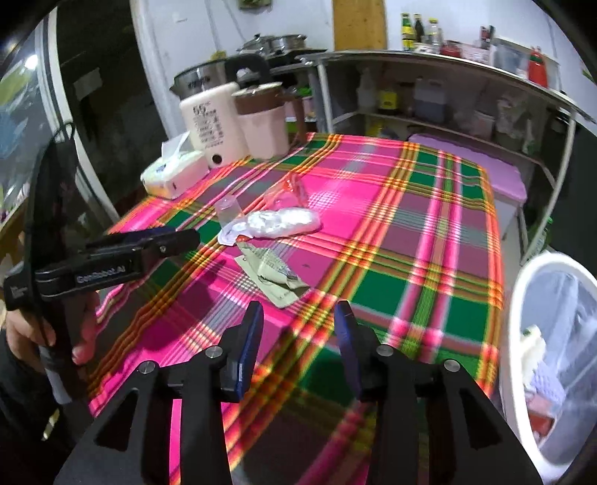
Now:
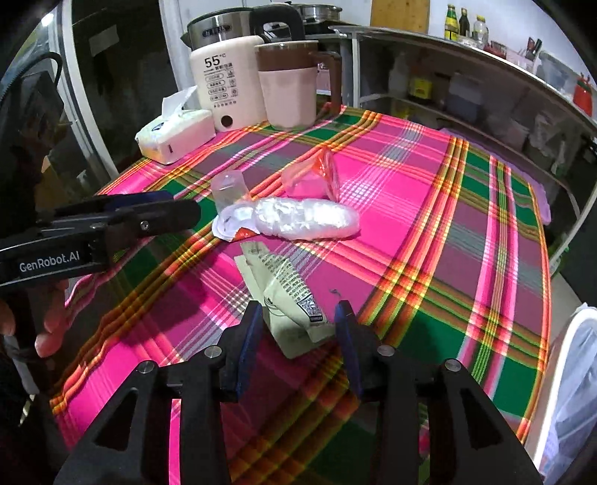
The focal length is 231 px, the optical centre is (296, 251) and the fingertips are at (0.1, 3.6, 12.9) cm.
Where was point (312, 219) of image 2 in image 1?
[286, 221]
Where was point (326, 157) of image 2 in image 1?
[293, 178]
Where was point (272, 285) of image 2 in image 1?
[262, 267]
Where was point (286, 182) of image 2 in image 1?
[268, 201]
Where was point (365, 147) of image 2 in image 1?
[329, 166]
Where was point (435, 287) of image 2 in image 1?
[381, 254]
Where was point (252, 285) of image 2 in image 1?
[249, 271]
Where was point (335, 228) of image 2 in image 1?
[303, 224]
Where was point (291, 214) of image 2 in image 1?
[272, 219]
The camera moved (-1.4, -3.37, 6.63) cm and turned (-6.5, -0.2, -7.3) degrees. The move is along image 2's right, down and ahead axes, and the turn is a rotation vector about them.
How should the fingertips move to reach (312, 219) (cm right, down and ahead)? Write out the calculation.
Same point in image 1: (286, 221)
Lens distortion: small
With the camera's turn undone = (286, 221) rotated by (6.5, 0.2, 7.3) degrees = (292, 193)
Disparity in y = 193 - 219 = -26 px
Pixels from centre = 193 - 251 = -58 px
Depth = (focal length * move down - pixels from centre * move ahead) / disparity = (231 * (-3.37) - (-58) * 6.63) / (-26) = (-778.47 - (-384.54)) / (-26) = -393.93 / (-26) = 15.2 cm
Right of the camera = (x - centre x) * depth / focal length = (312 - 296) * 15.2 / 231 = 1.1 cm
Down from the camera = (y - centre y) * depth / focal length = (219 - 251) * 15.2 / 231 = -2.1 cm
Offset = (right, down, depth) - fingertips = (1.1, -2.1, 15.2) - (0.1, 3.6, 12.9) = (1.0, -5.7, 2.3) cm
Would closing now pinch that exact spot? no
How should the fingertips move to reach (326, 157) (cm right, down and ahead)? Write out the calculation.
Same point in image 1: (293, 178)
Lens distortion: too large to triangulate
Depth by eye ~ 16.6 cm
Right of the camera ~ 2.3 cm
Down from the camera ~ -7.2 cm
Offset = (right, down, depth) - fingertips = (2.3, -7.2, 16.6) - (0.1, 3.6, 12.9) = (2.2, -10.8, 3.7) cm
Would closing now pinch that exact spot? no
